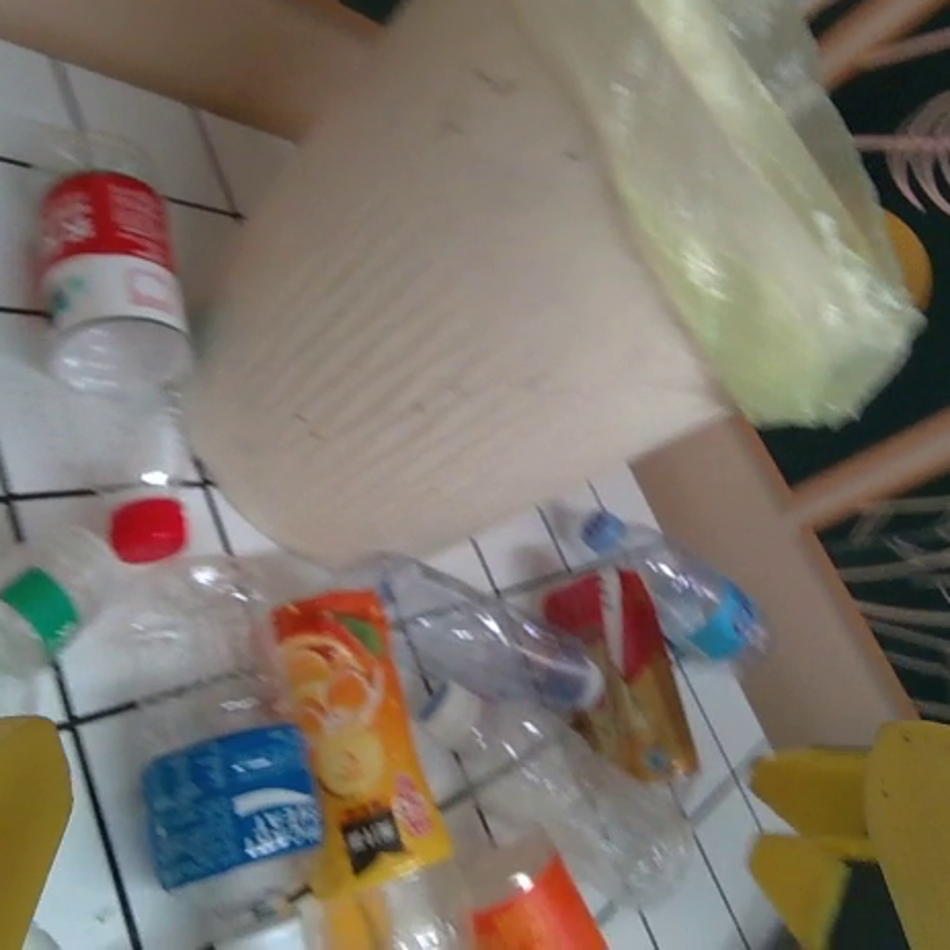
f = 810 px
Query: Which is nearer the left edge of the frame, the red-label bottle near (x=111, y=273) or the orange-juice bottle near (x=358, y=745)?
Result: the red-label bottle
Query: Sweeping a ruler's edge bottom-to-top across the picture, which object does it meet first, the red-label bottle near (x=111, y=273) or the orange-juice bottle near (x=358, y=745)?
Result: the orange-juice bottle
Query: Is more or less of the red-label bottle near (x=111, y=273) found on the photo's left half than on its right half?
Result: more
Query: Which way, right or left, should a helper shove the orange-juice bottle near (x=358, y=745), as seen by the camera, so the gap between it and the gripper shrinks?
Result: right
